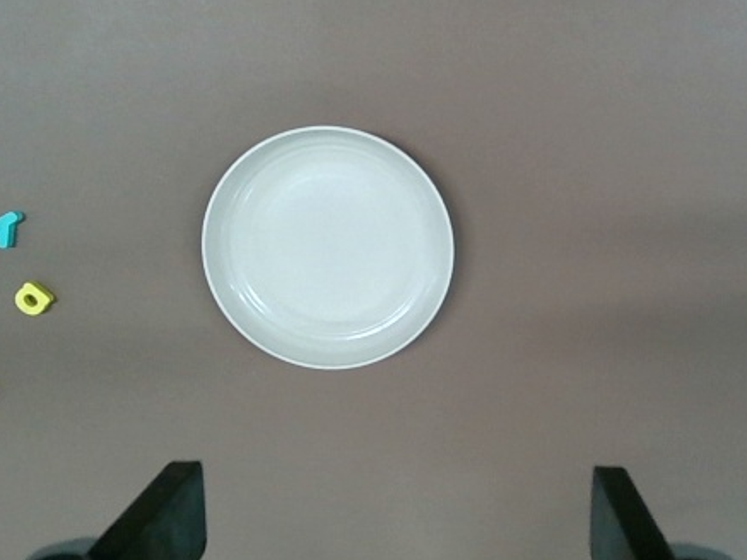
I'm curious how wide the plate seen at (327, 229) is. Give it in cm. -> About 19.8 cm
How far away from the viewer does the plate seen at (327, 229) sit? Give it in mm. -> About 538 mm
